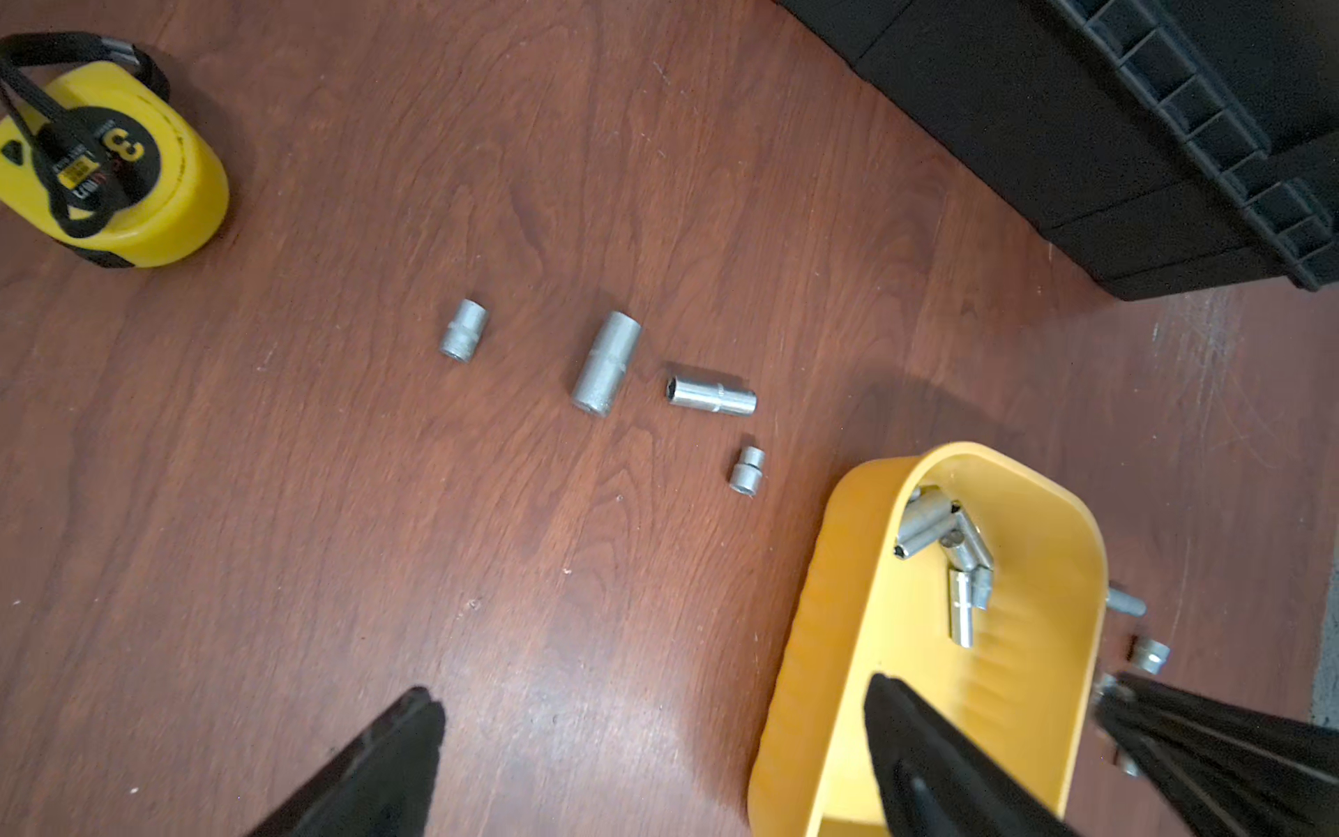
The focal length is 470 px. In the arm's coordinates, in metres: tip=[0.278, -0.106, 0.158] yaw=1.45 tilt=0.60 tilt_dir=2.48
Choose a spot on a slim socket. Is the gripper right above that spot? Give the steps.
Slim socket: at (616, 341)
Where the gripper would land: (562, 549)
Gap right in the image ~ 0.023 m
Gap up in the image ~ 0.095 m
Image right, in the arm's axes = (cos(yaw), sin(yaw)) = (cos(1.45), sin(1.45)) = (0.121, 0.993)
Image up, in the arm's axes = (-sin(yaw), cos(yaw)) = (-0.993, 0.121)
Move = gap right * image right + gap up * image up = 0.023 * (0.121, 0.993) + 0.095 * (-0.993, 0.121) = (-0.092, 0.034) m
Goal = tip + move = (0.278, -0.106) + (-0.092, 0.034) = (0.186, -0.072) m
Length of the move = sqrt((-0.092)**2 + 0.034**2) = 0.098 m
Lined up (within 0.02 m)? 0.098 >= 0.02, so no
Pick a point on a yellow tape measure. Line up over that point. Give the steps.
Yellow tape measure: at (114, 176)
Where the gripper would land: (562, 549)
Gap right in the image ~ -0.155 m
Gap up in the image ~ 0.135 m
Image right, in the arm's axes = (cos(yaw), sin(yaw)) = (cos(1.45), sin(1.45)) = (0.121, 0.993)
Image up, in the arm's axes = (-sin(yaw), cos(yaw)) = (-0.993, 0.121)
Move = gap right * image right + gap up * image up = -0.155 * (0.121, 0.993) + 0.135 * (-0.993, 0.121) = (-0.153, -0.138) m
Goal = tip + move = (0.278, -0.106) + (-0.153, -0.138) = (0.125, -0.244) m
Length of the move = sqrt((-0.153)**2 + (-0.138)**2) = 0.206 m
Already lined up (within 0.02 m)? 0.206 >= 0.02, so no
